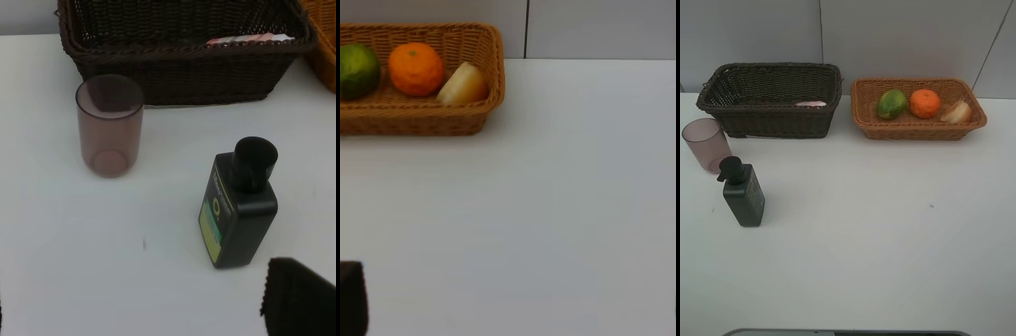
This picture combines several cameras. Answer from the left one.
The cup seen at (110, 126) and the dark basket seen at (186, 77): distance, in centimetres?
Looks like 14.7 centimetres.
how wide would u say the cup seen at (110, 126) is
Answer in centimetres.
Something like 6.3 centimetres.
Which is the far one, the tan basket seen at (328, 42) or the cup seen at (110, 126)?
the tan basket
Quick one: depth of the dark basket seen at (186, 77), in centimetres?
I'd estimate 50.2 centimetres.
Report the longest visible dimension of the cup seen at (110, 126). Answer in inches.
4.3 inches, roughly.
